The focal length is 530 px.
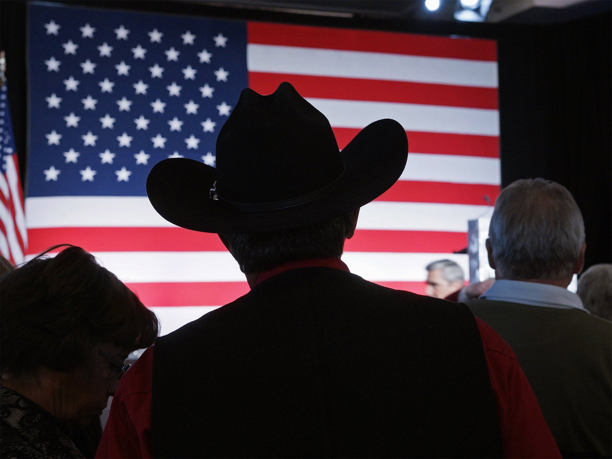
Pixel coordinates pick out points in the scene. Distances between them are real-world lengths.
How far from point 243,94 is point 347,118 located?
2.94 metres

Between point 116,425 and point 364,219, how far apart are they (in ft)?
10.00

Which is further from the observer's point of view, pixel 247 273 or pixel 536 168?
pixel 536 168

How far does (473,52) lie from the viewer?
3967 mm

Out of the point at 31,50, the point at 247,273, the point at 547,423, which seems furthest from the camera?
the point at 31,50

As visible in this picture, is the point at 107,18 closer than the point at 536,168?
Yes

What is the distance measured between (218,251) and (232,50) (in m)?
1.37

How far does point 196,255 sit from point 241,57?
1.38m

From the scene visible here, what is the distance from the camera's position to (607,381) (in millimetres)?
1104

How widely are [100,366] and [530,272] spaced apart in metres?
0.93

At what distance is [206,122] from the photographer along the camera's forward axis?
3.52m

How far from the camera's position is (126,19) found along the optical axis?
11.3 ft

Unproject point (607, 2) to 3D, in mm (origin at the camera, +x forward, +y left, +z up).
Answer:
(4246, -2406, 1810)

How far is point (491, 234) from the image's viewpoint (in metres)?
1.29

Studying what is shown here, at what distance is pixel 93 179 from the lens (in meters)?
3.29

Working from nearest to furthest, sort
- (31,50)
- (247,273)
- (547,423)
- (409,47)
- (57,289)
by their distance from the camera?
1. (247,273)
2. (57,289)
3. (547,423)
4. (31,50)
5. (409,47)

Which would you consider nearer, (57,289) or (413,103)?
(57,289)

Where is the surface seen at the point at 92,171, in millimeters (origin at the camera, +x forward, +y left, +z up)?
(3289, 1319, 355)

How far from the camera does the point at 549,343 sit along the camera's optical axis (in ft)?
3.73

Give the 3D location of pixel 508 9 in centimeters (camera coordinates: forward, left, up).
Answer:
(418, -159, 173)

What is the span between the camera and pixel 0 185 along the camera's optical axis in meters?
2.82

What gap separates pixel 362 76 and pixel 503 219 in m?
2.72

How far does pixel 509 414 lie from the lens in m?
0.71
